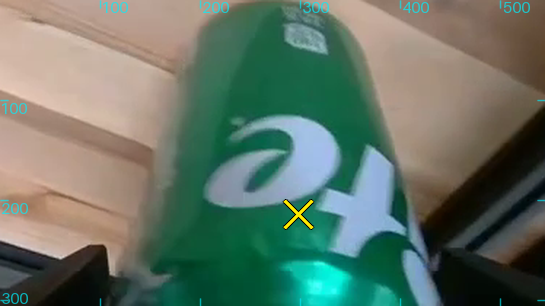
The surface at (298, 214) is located 29 mm from the end effector's fingertips.
